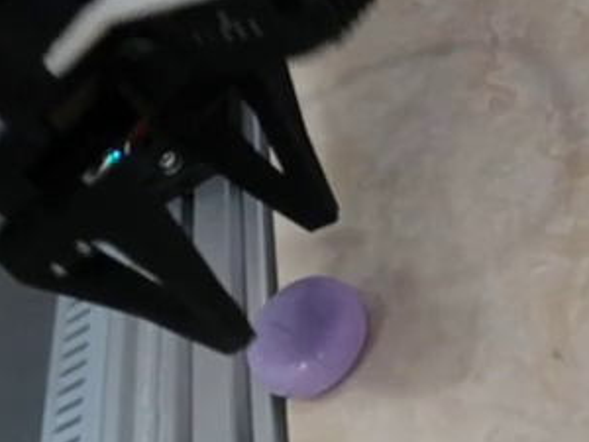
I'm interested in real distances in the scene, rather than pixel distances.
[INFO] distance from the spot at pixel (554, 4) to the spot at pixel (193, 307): 22.2 centimeters
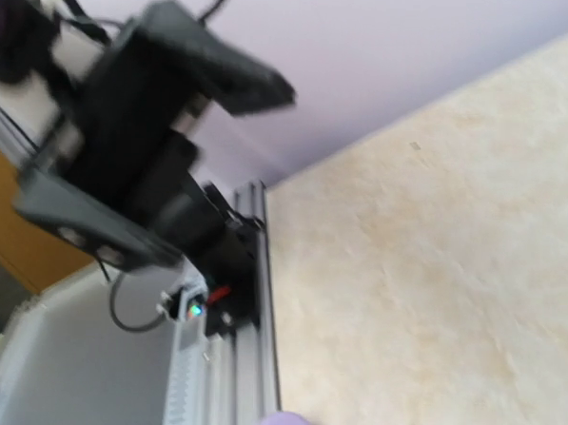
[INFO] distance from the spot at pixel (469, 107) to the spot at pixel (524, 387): 41.9 centimeters
